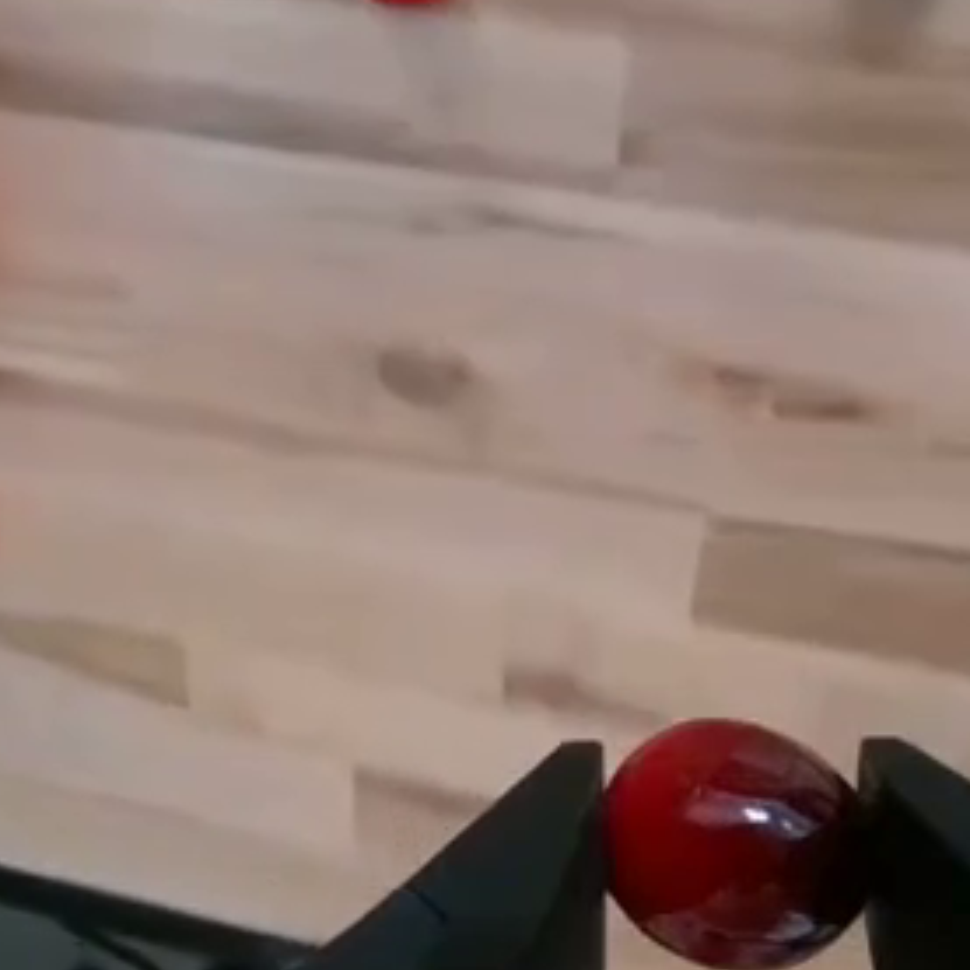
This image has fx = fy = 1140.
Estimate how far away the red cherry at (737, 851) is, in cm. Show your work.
True size ≈ 2.1 cm
Edge pixels: (737, 723), (737, 968)
Apparent size = 968 − 723 = 245 px
Distance from the camera = focal length × true size ÷ apparent size = 1140 × 2.1 ÷ 245 = 9.8 cm
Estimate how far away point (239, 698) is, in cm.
43.9
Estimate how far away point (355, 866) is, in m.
0.458
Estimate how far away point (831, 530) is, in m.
0.368
